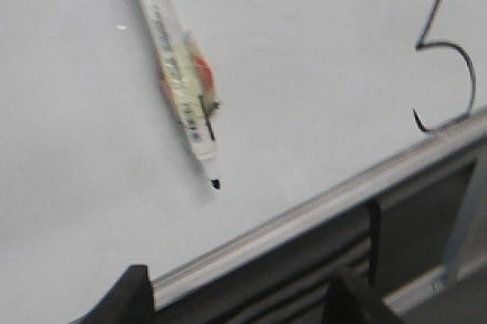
Would you say the marker is less than 350 mm from the gripper's fingertips? Yes
how much do we shift the wrist sideways to center the fingers on the whiteboard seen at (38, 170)
(Unit: millimetres) Tell me briefly. 108 mm left or so.
How far ahead, along the approach direction, is the whiteboard from the gripper fingers, in millimetres? Tell me briefly. About 186 mm along the axis.
